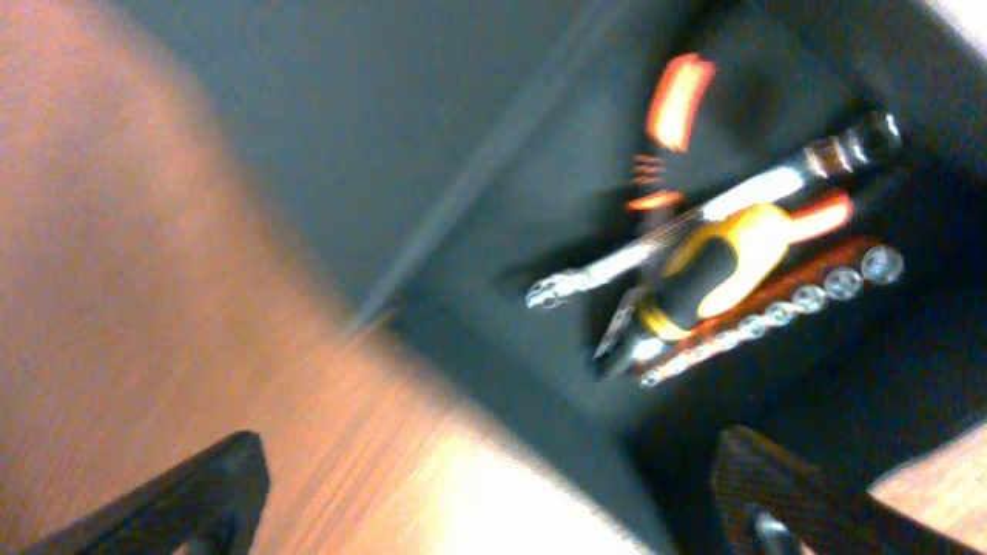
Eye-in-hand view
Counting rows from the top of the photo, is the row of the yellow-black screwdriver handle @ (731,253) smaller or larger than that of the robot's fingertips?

smaller

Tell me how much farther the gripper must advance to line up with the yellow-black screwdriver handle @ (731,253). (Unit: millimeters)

114

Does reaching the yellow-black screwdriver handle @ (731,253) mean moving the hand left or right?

right

